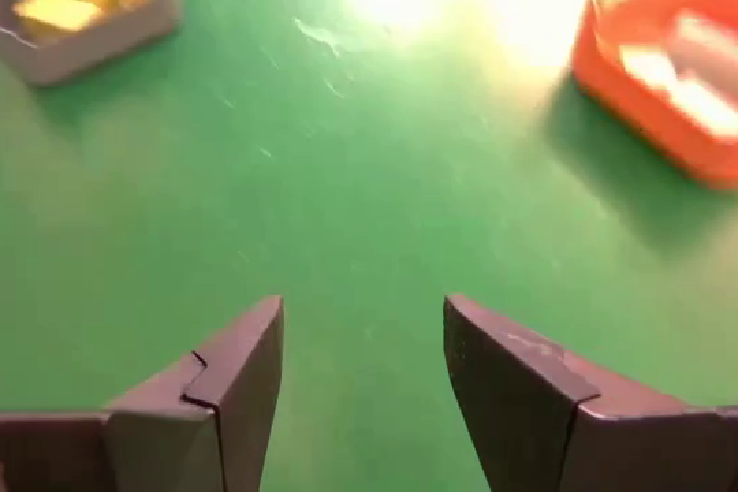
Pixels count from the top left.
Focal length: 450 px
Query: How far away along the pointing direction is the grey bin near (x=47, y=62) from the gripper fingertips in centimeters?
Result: 24.9 centimetres
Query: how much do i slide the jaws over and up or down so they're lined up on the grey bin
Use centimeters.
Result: left by 21.6 centimetres; up by 6.6 centimetres
